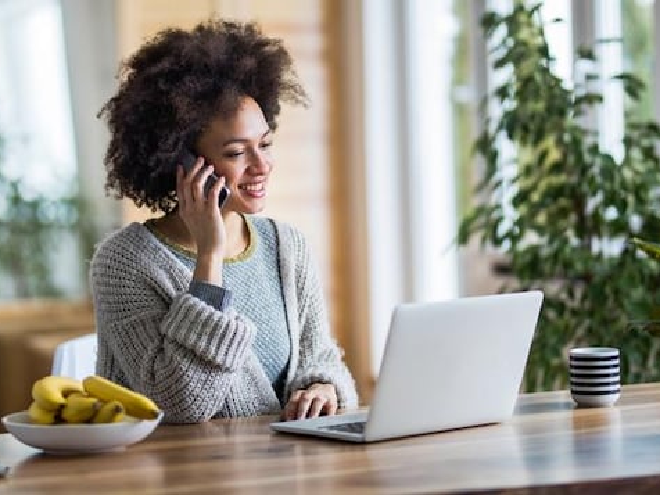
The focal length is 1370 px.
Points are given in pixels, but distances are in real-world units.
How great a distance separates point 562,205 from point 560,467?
206 cm

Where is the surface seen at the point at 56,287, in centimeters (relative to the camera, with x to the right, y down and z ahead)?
(-138, 20, 686)

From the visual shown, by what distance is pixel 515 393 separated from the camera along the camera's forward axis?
7.49ft

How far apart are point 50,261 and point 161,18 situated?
1.62m

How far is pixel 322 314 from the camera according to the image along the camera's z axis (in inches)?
112

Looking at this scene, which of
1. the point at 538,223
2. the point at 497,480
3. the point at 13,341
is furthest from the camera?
the point at 13,341

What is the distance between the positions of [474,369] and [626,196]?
1622 millimetres

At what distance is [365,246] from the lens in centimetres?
604

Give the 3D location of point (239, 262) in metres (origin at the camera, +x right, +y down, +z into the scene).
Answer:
(-0.18, 0.03, 2.73)

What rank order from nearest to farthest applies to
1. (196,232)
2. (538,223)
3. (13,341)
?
(196,232), (538,223), (13,341)

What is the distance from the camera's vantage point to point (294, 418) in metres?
2.43

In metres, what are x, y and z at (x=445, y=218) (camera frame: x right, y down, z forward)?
(0.50, -0.13, 5.96)

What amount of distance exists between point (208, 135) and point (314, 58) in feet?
11.0

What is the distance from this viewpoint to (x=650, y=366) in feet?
12.3

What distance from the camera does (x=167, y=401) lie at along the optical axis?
2427mm

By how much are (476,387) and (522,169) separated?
1.82m

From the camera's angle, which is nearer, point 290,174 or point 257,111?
point 257,111

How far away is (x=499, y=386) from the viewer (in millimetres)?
2248

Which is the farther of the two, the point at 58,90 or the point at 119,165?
the point at 58,90

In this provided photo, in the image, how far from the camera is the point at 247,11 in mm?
5927

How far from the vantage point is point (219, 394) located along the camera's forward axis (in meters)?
2.45

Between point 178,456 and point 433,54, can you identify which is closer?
point 178,456

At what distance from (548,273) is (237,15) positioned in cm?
258
